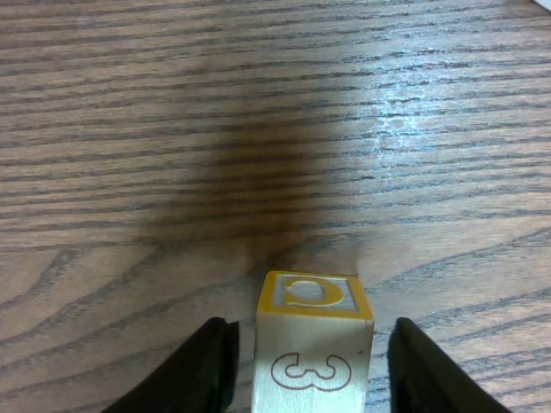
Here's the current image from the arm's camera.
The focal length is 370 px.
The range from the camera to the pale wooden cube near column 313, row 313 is 9 centimetres.
